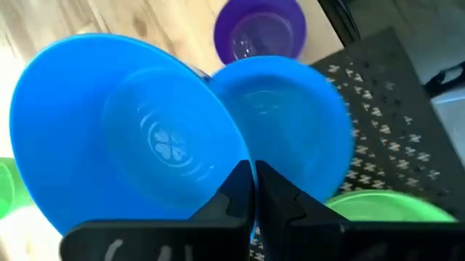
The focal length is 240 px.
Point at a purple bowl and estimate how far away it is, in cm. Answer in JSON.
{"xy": [259, 30], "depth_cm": 34.9}
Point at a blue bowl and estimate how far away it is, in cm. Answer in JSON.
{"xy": [124, 138], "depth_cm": 14.9}
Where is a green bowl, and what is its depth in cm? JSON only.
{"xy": [378, 206], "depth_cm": 19.2}
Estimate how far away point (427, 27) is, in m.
0.425
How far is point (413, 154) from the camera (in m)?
0.189
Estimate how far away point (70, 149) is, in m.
0.137
